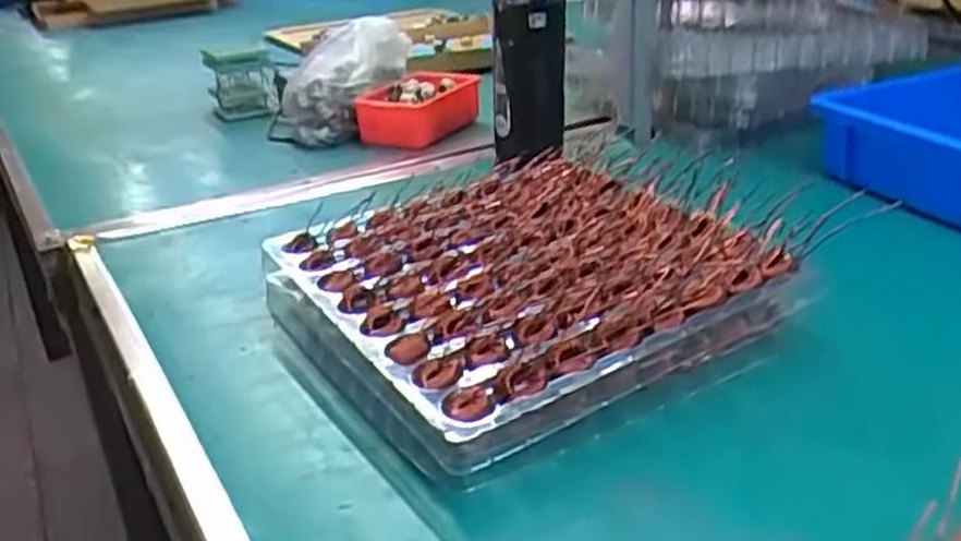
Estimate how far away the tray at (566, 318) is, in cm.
61.2
